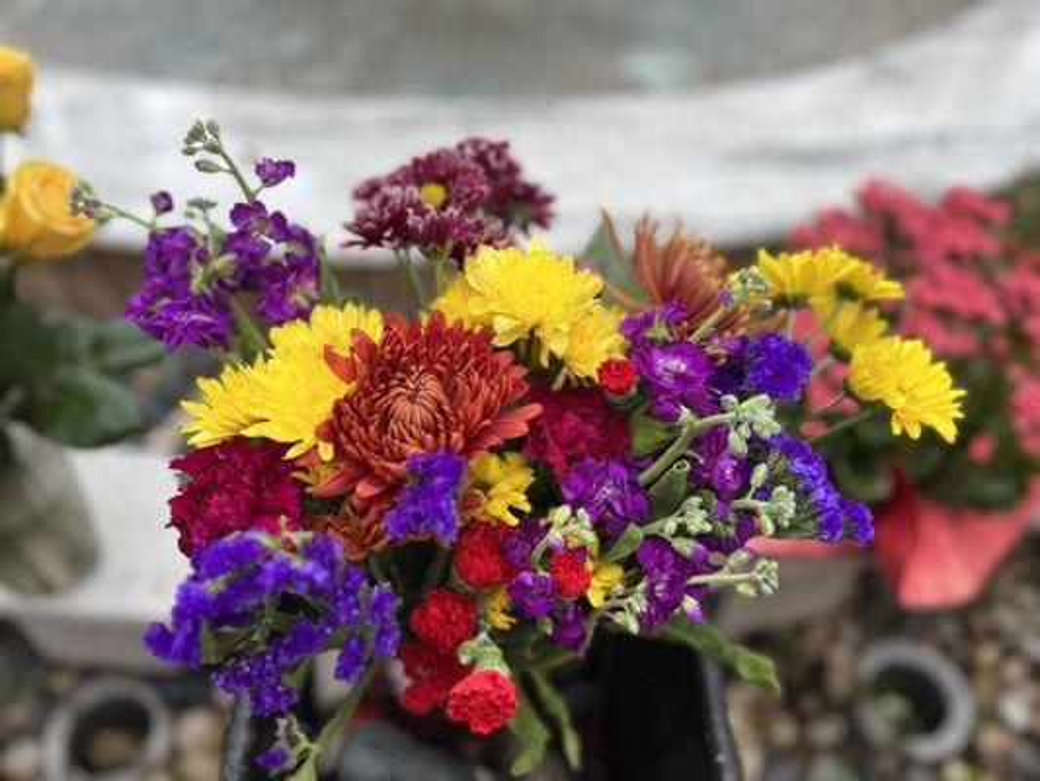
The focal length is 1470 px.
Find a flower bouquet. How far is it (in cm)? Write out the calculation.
Location: (479, 442)
Opposite edges: (174, 465), (955, 418)
Apparent size = sqrt((955 - 174)**2 + (465 - 418)**2) = 782 px
Physical size ~ 36.7 cm
Distance from the camera = focal length * physical size / apparent size = 1470 * 36.7 / 782 = 69.0 cm
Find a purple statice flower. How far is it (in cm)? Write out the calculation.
Location: (250, 600)
Opposite edges: (149, 627), (395, 608)
Apparent size = sqrt((395 - 149)**2 + (627 - 608)**2) = 247 px
Physical size ~ 10.4 cm
Distance from the camera = focal length * physical size / apparent size = 1470 * 10.4 / 247 = 61.9 cm
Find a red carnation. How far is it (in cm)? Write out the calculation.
Location: (233, 491)
Opposite edges: (170, 512), (291, 473)
Apparent size = sqrt((291 - 170)**2 + (512 - 473)**2) = 127 px
Physical size ~ 5.8 cm
Distance from the camera = focal length * physical size / apparent size = 1470 * 5.8 / 127 = 67.1 cm
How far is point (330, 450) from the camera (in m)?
0.65
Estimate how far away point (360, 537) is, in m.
0.67
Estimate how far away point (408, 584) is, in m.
0.76
